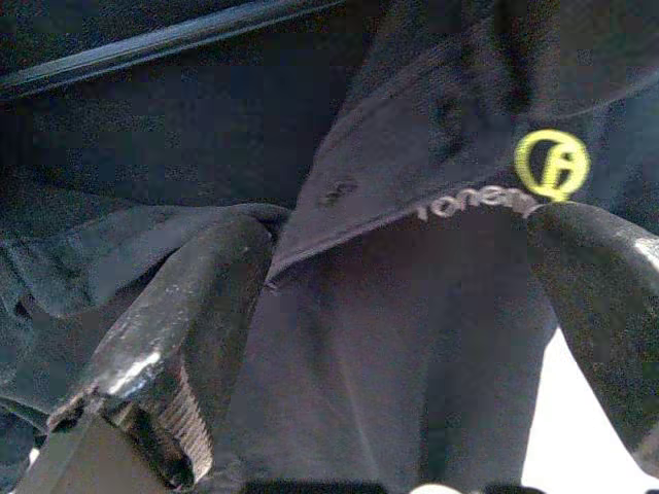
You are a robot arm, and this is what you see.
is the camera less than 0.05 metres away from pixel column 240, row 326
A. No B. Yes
A.
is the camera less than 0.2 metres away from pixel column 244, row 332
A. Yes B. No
A.
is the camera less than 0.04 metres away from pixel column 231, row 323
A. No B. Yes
A.
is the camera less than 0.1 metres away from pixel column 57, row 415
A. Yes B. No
A.
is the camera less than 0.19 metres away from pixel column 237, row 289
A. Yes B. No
A.
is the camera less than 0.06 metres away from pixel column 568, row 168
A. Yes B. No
B.
